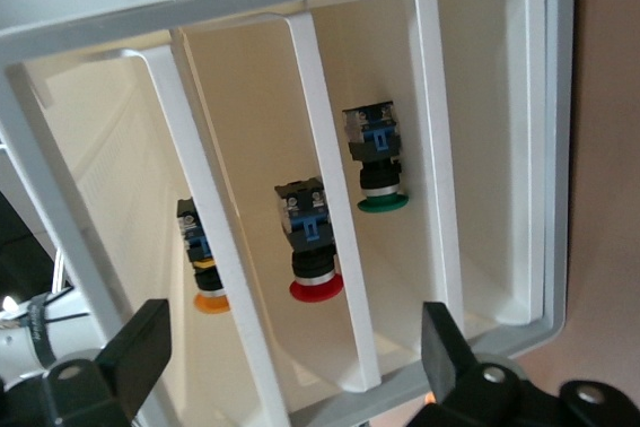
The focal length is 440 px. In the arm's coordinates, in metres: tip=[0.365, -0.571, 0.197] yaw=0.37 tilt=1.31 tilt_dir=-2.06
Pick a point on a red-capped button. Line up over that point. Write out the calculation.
Red-capped button: pixel (310, 249)
Going straight down, the gripper lands: right of the image
Error right in the image ≈ -0.084 m
Error up in the image ≈ -0.081 m
Image right, in the arm's axes = (cos(yaw), sin(yaw)) = (cos(0.37), sin(0.37)) = (0.932, 0.362)
Image up, in the arm's axes = (-sin(yaw), cos(yaw)) = (-0.362, 0.932)
Move = error right × image right + error up × image up = -0.084 × (0.932, 0.362) + (-0.081) × (-0.362, 0.932) = (-0.049, -0.106) m
Target = tip + move = (0.365, -0.571) + (-0.049, -0.106) = (0.316, -0.677) m
Length of the move = √((-0.049)² + (-0.106)²) = 0.117 m
Lined up before the move (within 0.02 m)? 0.117 ≥ 0.02, so no
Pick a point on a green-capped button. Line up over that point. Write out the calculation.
Green-capped button: pixel (379, 170)
Going straight down, the gripper lands: right of the image
Error right in the image ≈ -0.124 m
Error up in the image ≈ -0.070 m
Image right, in the arm's axes = (cos(yaw), sin(yaw)) = (cos(0.37), sin(0.37)) = (0.932, 0.362)
Image up, in the arm's axes = (-sin(yaw), cos(yaw)) = (-0.362, 0.932)
Move = error right × image right + error up × image up = -0.124 × (0.932, 0.362) + (-0.070) × (-0.362, 0.932) = (-0.090, -0.110) m
Target = tip + move = (0.365, -0.571) + (-0.090, -0.110) = (0.275, -0.681) m
Length of the move = √((-0.090)² + (-0.110)²) = 0.142 m
Lined up before the move (within 0.02 m)? 0.142 ≥ 0.02, so no
